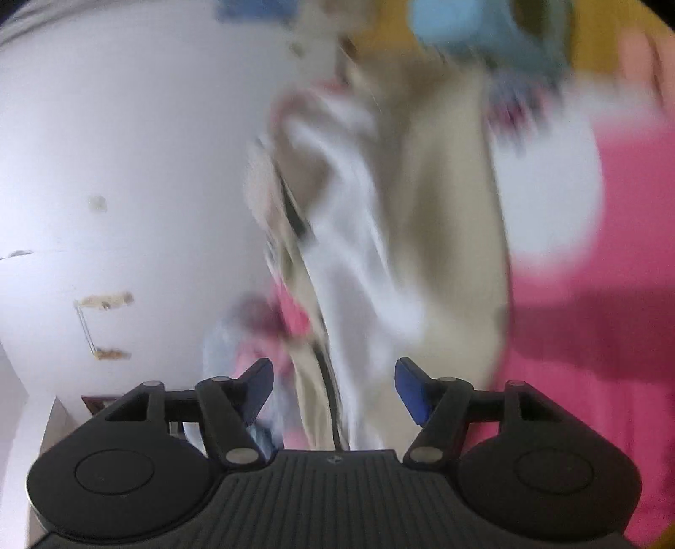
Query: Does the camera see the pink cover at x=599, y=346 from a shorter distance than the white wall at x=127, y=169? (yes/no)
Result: yes
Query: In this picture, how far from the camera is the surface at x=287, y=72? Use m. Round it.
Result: 1.30 metres
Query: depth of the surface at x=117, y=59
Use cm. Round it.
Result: 92 centimetres
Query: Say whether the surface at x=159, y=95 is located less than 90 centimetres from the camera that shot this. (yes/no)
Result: no
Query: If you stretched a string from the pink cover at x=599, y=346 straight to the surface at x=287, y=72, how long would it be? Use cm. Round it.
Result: 166 centimetres
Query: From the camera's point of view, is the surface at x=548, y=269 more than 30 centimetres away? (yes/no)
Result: no
